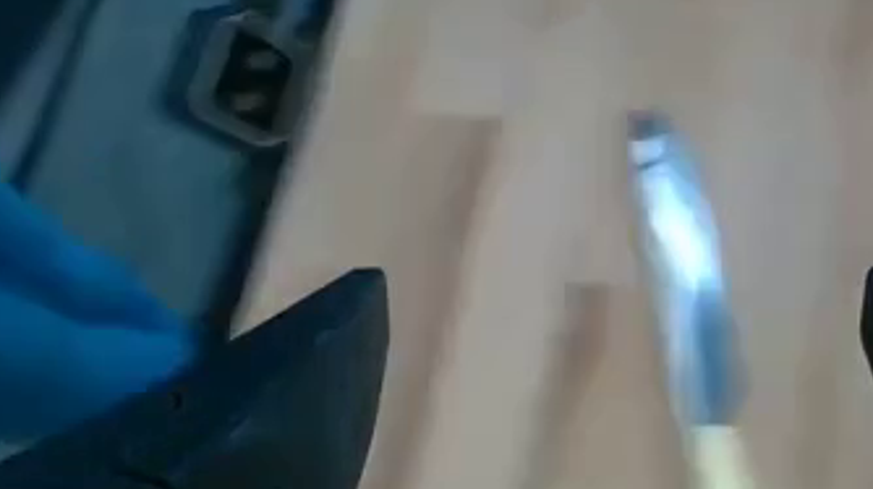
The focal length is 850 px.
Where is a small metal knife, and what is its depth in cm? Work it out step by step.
Pixel: (675, 213)
Endpoints: (666, 375), (736, 362)
Size in the image = sqrt((736 - 666)**2 + (375 - 362)**2) = 71 px
Actual size ~ 2.2 cm
Depth = focal length * actual size / size in the image = 850 * 2.2 / 71 = 26.3 cm
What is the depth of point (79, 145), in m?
1.80
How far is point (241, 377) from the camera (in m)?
0.07
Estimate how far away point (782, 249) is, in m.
0.27
